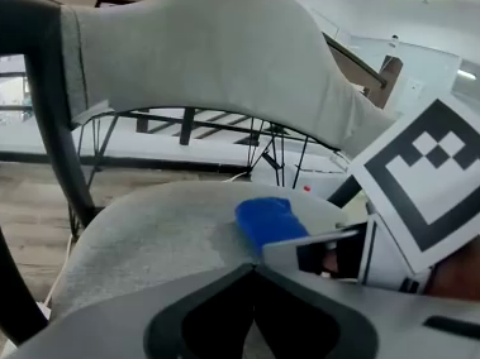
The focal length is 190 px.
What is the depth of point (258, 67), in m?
0.329
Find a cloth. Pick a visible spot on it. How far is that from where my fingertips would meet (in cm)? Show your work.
Where the fingertips would meet: pixel (259, 260), depth: about 11.0 cm
Cloth: pixel (270, 221), depth: about 18.9 cm
Forward = object depth - fingertip depth = 18.9 - 11.0 = 7.9 cm
Right of the fingertips: about 1.6 cm
Down from the fingertips: about -0.3 cm
Straight-line distance = sqrt(forward^2 + right^2 + down^2) = sqrt(7.9^2 + 1.6^2 + (-0.3)^2) = 8.1 cm
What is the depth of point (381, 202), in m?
0.079
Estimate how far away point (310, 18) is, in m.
0.318
